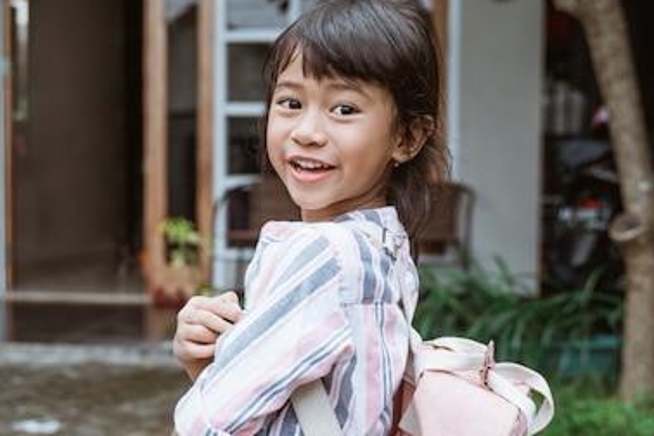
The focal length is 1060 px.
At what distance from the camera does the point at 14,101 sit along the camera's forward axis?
8073mm

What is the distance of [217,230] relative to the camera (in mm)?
6713

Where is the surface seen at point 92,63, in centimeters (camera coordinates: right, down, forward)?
(-218, -144, 1018)

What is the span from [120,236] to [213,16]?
13.9 feet

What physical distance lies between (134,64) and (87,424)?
746 centimetres

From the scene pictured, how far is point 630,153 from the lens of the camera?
3856mm

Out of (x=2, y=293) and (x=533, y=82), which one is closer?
(x=533, y=82)

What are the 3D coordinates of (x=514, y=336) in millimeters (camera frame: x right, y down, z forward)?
(771, 486, 4309)

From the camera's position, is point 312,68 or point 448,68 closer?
point 312,68

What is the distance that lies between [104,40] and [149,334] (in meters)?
5.31

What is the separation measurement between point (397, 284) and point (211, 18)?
5735 millimetres

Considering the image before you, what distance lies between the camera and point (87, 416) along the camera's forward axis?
4258 millimetres

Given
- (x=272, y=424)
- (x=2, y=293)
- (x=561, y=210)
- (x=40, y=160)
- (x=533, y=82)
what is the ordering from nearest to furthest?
(x=272, y=424)
(x=561, y=210)
(x=533, y=82)
(x=2, y=293)
(x=40, y=160)

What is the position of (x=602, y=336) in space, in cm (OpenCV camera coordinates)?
(119, 51, 451)

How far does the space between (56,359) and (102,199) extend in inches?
206

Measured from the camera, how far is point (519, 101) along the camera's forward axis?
6.25 meters

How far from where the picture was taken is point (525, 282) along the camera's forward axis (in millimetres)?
6068

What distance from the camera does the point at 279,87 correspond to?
51.2 inches

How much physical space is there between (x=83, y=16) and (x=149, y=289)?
146 inches

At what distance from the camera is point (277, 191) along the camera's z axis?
5919mm

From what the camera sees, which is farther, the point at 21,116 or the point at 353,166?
the point at 21,116

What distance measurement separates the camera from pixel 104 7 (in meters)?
10.4

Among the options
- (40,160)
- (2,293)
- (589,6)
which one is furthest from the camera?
(40,160)
